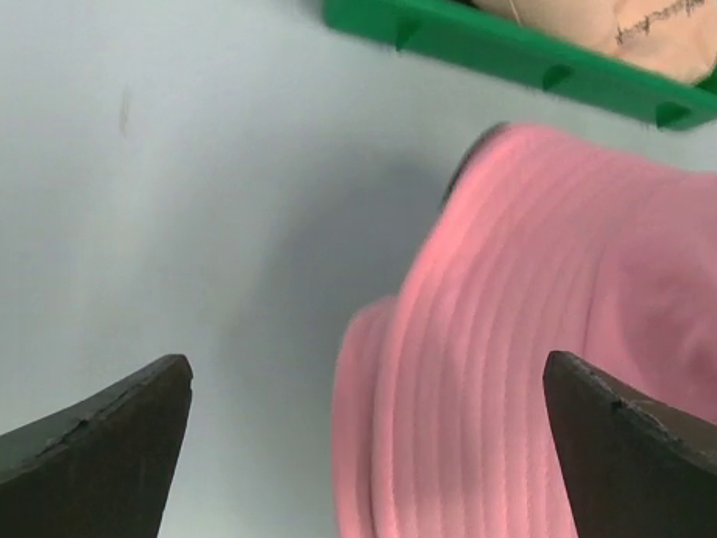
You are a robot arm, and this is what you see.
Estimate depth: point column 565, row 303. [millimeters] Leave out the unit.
208
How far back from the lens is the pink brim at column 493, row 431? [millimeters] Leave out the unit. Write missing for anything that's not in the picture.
191
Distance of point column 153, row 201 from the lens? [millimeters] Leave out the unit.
319
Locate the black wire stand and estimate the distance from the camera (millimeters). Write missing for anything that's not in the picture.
missing
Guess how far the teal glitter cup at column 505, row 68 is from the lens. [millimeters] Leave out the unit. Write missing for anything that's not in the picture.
missing
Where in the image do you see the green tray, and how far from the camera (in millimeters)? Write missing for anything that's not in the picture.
column 524, row 58, 413 mm
